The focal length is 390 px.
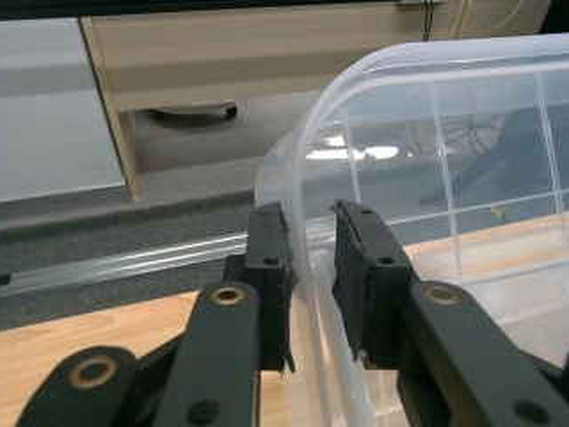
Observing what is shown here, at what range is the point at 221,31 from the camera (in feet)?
3.641

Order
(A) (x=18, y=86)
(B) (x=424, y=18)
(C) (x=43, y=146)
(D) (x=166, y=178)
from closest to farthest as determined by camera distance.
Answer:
(A) (x=18, y=86) < (C) (x=43, y=146) < (B) (x=424, y=18) < (D) (x=166, y=178)

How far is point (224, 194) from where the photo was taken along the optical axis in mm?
1398

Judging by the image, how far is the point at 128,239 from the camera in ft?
3.994

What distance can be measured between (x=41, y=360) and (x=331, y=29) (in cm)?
119.8

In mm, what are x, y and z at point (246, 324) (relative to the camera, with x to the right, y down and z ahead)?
(-7, 19, 65)

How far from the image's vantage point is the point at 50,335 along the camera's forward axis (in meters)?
0.298

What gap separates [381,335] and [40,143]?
4.285ft

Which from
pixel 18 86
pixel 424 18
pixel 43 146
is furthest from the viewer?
pixel 424 18

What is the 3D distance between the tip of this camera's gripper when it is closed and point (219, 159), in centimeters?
148.7

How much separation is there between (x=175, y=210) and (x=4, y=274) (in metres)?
0.525

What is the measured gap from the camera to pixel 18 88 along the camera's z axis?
3.312 ft

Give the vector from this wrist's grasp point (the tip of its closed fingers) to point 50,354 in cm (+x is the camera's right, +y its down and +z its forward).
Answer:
(-18.4, 10.1, 17.2)

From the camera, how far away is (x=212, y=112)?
178.9 cm

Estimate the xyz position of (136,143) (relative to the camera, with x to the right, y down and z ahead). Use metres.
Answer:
(-0.635, -0.300, 1.623)

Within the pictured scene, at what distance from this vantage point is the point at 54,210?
1293mm

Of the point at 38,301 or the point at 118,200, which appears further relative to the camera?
the point at 118,200

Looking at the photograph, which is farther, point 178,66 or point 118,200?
point 118,200

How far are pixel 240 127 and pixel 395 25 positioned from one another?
2.544 feet

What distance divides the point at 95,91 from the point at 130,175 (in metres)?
0.305

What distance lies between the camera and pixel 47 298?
1.031 metres

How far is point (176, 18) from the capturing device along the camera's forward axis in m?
1.052

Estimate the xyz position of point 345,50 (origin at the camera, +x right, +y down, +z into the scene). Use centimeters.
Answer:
(20.0, -53.4, 126.9)

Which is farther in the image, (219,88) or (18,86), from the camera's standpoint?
(219,88)

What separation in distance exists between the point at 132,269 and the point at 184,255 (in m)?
0.153

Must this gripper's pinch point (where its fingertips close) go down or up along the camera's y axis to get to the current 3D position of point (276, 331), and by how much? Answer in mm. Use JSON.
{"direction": "down", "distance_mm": 17}

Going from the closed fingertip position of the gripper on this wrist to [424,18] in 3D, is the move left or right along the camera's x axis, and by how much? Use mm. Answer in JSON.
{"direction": "right", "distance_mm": 452}
